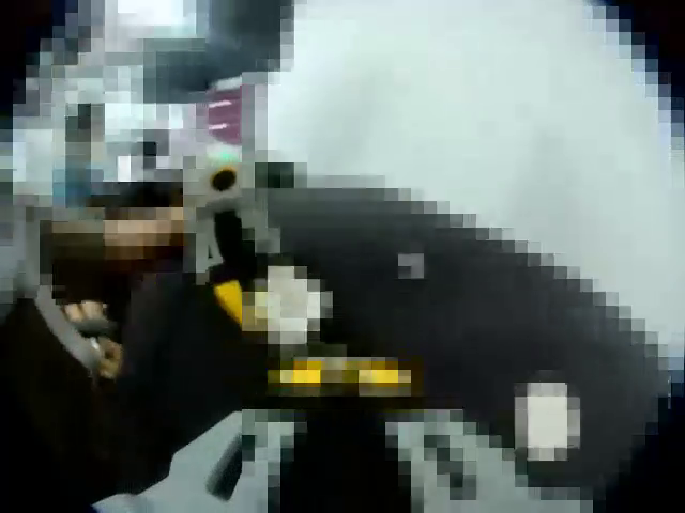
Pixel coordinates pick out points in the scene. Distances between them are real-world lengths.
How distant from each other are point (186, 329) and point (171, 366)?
4.0cm

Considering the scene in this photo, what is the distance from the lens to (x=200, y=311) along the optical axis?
0.18 metres

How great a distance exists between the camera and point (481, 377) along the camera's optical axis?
0.13m

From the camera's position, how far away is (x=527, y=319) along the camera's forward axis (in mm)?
192

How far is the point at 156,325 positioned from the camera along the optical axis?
14.8 cm

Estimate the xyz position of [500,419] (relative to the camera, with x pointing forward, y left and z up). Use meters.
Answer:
(0.097, -0.109, -0.112)

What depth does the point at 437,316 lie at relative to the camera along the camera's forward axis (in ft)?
0.66

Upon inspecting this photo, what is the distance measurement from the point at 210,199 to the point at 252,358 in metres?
0.15

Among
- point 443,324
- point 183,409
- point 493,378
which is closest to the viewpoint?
point 183,409

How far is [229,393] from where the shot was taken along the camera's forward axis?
4.55 inches

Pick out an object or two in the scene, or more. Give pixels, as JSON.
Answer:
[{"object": "held case", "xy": [287, 302]}, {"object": "white blob", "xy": [546, 419]}]

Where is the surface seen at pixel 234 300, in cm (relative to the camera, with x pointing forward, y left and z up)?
(17.8, 9.4, -3.7)

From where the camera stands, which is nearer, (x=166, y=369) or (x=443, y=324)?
(x=166, y=369)

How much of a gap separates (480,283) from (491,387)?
0.535 ft

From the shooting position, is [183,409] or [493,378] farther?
[493,378]

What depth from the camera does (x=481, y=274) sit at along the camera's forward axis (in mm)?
279

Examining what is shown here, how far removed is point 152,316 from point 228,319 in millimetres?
86

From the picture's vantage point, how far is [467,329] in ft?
0.60
